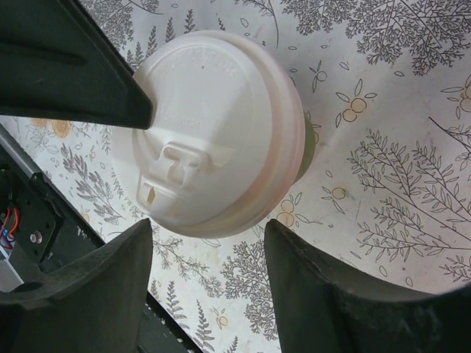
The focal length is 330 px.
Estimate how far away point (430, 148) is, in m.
0.196
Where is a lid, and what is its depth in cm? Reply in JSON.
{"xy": [189, 163], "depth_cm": 13.3}
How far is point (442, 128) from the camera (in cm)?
19.2
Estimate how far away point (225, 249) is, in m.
0.267
